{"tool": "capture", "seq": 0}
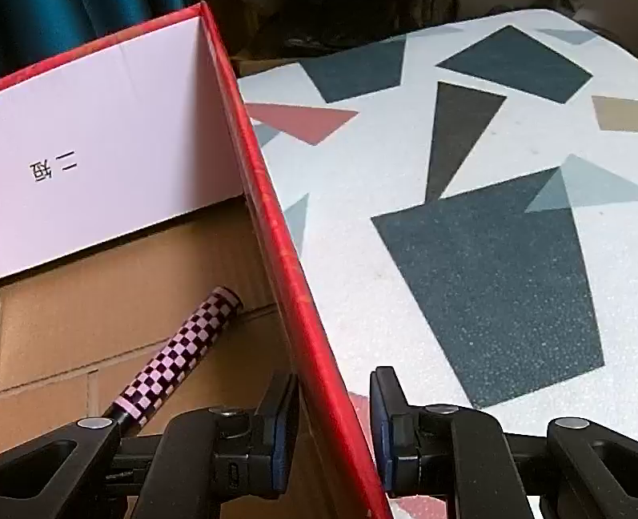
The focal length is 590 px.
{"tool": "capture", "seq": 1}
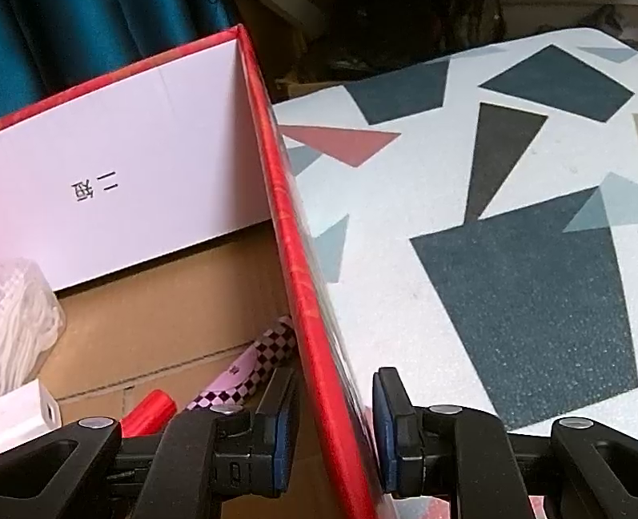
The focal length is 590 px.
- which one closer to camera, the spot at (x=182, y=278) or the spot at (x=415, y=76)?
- The spot at (x=182, y=278).
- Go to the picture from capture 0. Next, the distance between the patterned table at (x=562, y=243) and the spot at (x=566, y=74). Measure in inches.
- 8.1 inches.
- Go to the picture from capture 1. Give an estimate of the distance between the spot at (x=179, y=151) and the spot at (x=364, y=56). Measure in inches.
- 24.2 inches.
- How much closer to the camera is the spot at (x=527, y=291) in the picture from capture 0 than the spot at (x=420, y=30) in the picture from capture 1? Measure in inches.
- 23.9 inches.
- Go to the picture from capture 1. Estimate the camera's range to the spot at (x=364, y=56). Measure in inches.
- 34.4 inches.
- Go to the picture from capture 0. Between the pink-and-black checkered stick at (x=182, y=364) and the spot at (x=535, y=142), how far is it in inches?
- 10.0 inches.
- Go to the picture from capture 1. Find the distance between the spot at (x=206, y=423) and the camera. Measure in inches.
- 3.5 inches.
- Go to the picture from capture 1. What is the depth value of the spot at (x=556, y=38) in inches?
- 20.5 inches.
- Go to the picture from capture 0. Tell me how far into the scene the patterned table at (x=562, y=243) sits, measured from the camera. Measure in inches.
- 11.4 inches.
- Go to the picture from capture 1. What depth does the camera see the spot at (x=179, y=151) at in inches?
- 13.0 inches.
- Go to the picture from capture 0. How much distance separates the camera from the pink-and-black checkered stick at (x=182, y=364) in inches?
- 10.3 inches.
